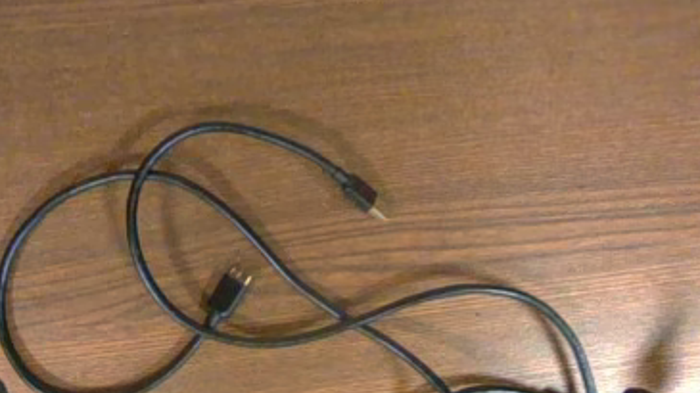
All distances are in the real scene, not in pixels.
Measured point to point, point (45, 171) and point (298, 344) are seventeen centimetres apart.
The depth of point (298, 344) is thirty-five centimetres.
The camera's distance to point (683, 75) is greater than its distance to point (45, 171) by six centimetres.
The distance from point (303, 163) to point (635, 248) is twenty-one centimetres.
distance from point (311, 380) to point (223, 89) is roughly seventeen centimetres
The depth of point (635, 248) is thirty-eight centimetres.
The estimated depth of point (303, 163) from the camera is thirty-six centimetres.
